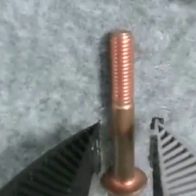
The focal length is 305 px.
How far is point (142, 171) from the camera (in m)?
0.142
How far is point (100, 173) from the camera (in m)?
0.147
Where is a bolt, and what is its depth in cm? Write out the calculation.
Pixel: (121, 90)
Endpoints: (124, 30), (124, 194)
Span in the image = 194 - 30 = 164 px
Actual span: about 7.0 cm
Distance from the camera = focal length * actual span / span in the image = 305 * 7.0 / 164 = 13.0 cm
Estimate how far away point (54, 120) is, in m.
0.133
